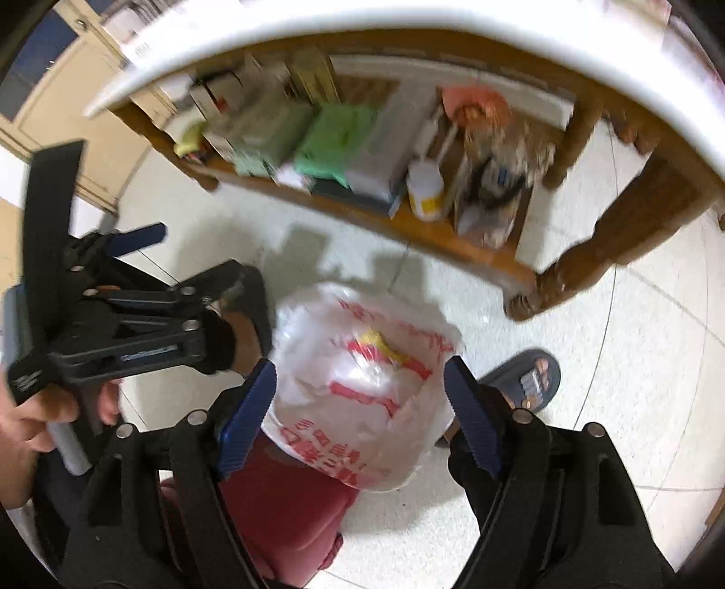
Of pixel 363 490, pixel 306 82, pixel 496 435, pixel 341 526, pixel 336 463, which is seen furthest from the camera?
pixel 341 526

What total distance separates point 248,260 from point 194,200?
38.7 cm

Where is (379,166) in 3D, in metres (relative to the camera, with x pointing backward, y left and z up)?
(-0.361, -0.023, 0.173)

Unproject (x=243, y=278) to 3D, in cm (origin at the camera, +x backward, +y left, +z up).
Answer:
(-58.2, 26.7, 2.7)

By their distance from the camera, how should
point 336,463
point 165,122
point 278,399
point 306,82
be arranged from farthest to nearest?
point 165,122
point 306,82
point 278,399
point 336,463

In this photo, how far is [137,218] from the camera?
0.888m

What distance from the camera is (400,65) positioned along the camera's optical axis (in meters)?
0.758

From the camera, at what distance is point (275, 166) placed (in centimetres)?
45.1

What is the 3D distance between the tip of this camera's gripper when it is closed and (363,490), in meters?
0.245

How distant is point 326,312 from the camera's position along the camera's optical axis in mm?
384

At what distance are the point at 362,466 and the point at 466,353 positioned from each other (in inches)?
11.75

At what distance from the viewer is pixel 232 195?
0.743m

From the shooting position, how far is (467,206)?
1.064ft

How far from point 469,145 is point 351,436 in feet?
1.573

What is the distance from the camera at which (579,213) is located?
1.661 feet

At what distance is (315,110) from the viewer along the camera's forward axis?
18.01 inches

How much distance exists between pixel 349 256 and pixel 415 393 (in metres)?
0.320

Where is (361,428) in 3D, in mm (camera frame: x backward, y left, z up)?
(-398, 3, -215)

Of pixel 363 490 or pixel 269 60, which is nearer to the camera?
pixel 363 490

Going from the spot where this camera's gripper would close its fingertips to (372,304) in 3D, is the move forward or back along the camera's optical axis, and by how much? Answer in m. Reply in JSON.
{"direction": "forward", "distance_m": 0.217}

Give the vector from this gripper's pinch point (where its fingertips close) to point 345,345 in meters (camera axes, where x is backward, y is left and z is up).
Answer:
(-0.351, 0.032, -0.058)

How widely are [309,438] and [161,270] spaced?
0.778 meters

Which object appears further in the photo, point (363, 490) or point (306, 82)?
point (306, 82)

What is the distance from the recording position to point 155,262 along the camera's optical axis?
0.773m

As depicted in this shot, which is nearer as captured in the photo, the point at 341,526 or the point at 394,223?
the point at 394,223

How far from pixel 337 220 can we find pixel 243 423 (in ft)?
1.954

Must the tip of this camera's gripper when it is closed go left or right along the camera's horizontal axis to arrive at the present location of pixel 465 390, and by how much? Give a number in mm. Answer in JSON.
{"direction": "right", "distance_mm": 35}
